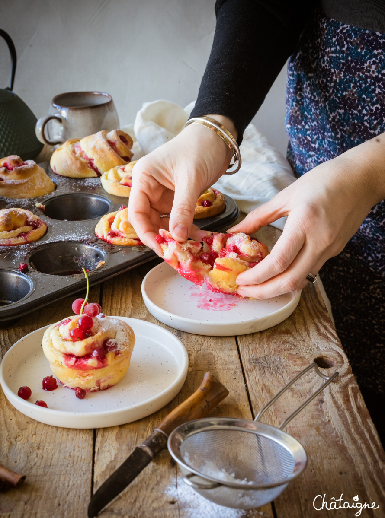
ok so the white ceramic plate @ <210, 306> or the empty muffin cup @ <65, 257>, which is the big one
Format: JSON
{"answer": "white ceramic plate"}
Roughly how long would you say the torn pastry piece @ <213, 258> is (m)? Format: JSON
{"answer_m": 0.092}
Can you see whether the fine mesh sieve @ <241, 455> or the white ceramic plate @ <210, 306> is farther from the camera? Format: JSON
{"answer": "white ceramic plate"}
